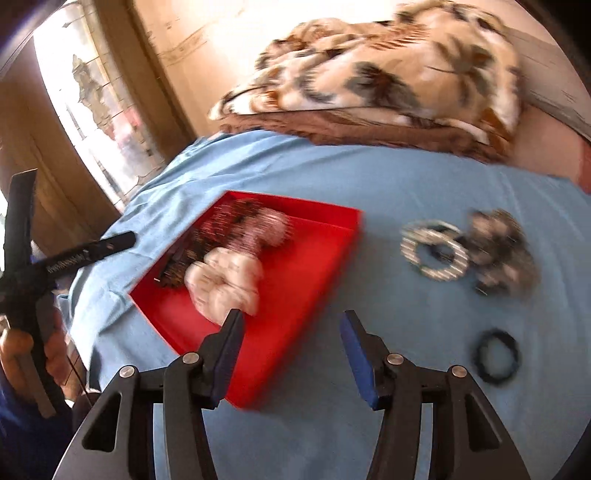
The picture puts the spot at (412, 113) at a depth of 33.1 cm.
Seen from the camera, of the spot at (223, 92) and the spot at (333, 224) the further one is the spot at (223, 92).
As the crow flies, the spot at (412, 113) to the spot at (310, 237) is 33.2 cm.
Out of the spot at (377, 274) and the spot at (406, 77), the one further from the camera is the spot at (406, 77).
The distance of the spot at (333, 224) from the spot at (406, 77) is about 32.1 cm.
